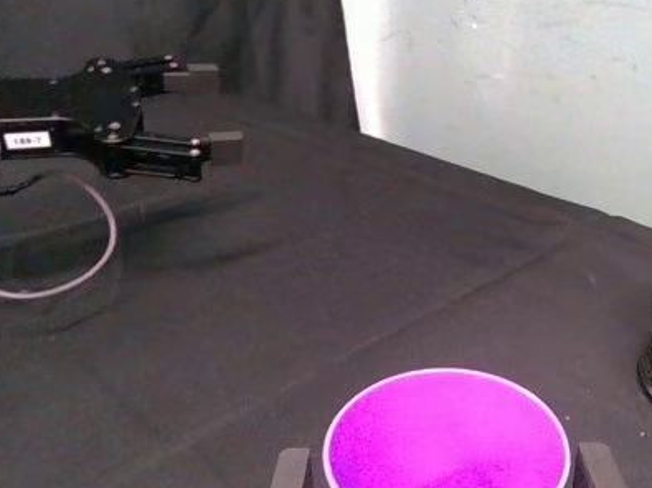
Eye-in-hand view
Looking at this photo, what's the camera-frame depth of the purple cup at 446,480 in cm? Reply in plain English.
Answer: That's 17.1 cm.
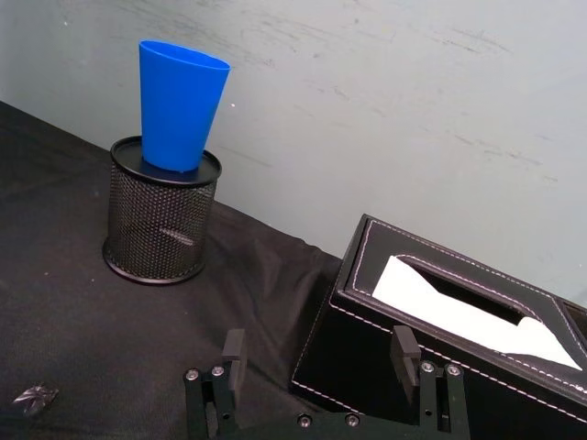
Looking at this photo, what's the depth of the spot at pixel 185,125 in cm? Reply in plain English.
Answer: That's 25.3 cm.
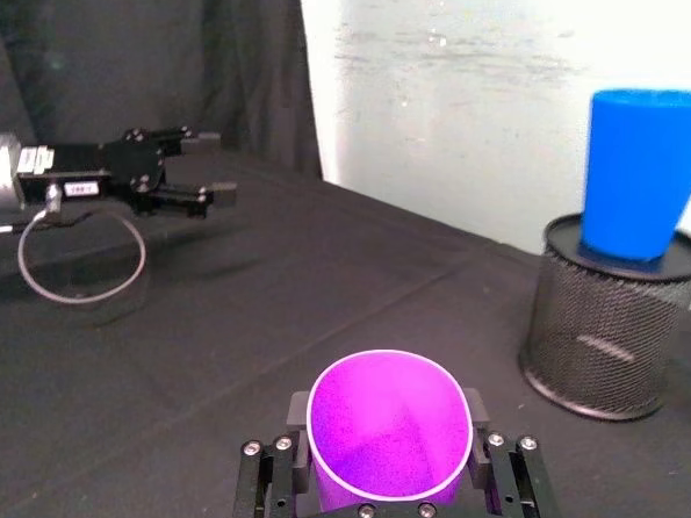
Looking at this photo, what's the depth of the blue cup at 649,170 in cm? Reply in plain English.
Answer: That's 21.6 cm.
